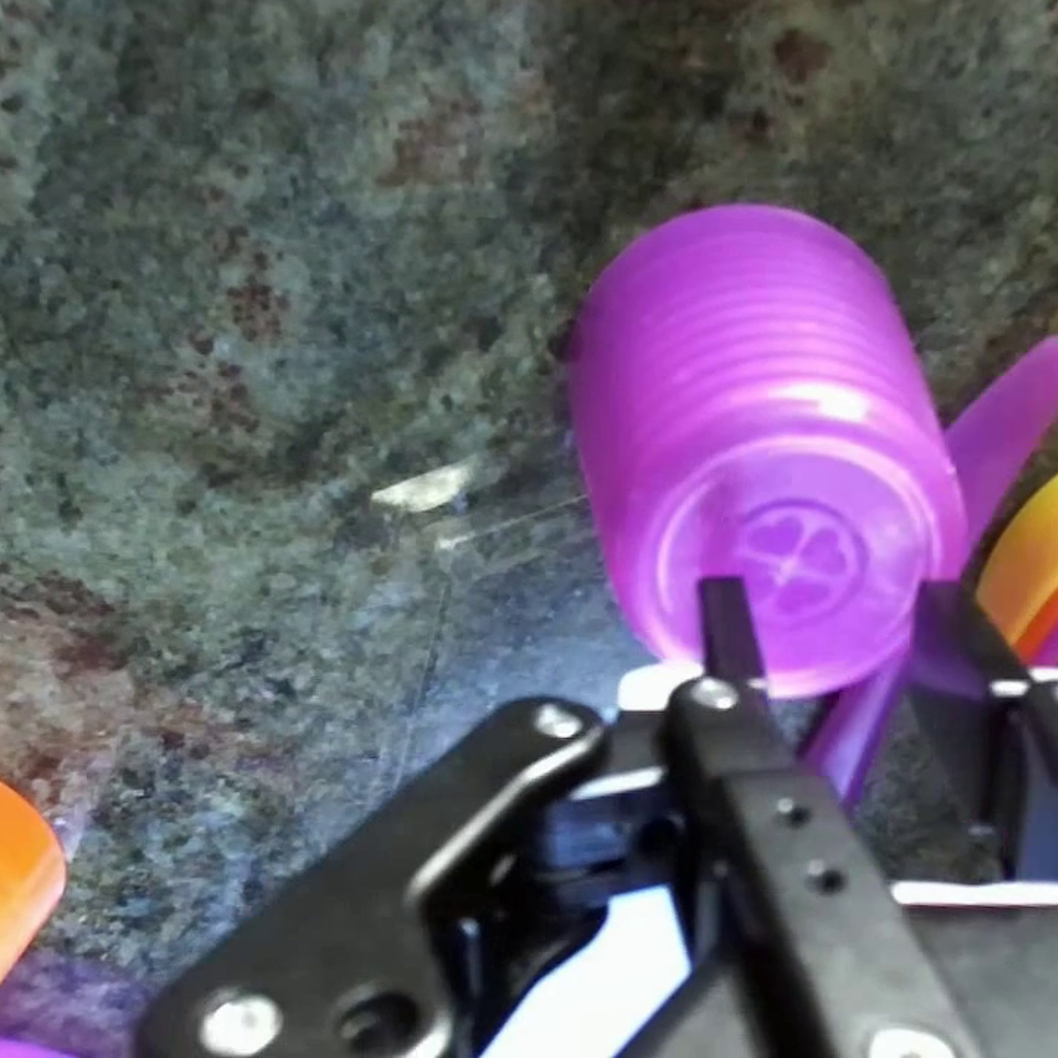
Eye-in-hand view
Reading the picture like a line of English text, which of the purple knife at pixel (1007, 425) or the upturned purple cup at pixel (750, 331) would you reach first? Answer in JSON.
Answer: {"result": "the upturned purple cup"}
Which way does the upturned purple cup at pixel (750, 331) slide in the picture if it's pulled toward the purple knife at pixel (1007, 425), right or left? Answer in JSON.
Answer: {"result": "right"}
